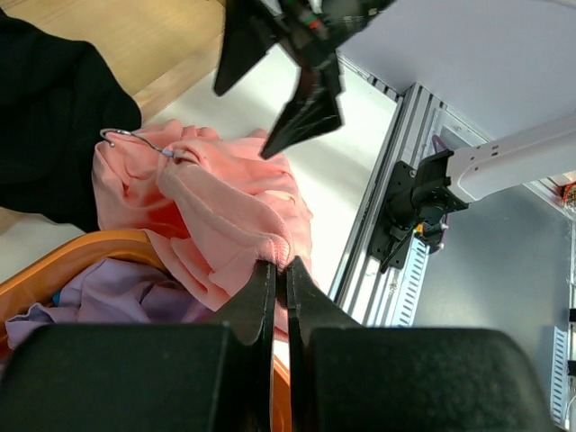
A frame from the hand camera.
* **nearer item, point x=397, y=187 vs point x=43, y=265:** point x=43, y=265
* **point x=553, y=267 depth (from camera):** 75 centimetres
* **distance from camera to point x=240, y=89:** 57 centimetres
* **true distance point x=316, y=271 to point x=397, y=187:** 22 centimetres
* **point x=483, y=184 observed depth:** 45 centimetres
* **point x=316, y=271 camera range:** 53 centimetres
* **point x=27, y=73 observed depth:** 35 centimetres
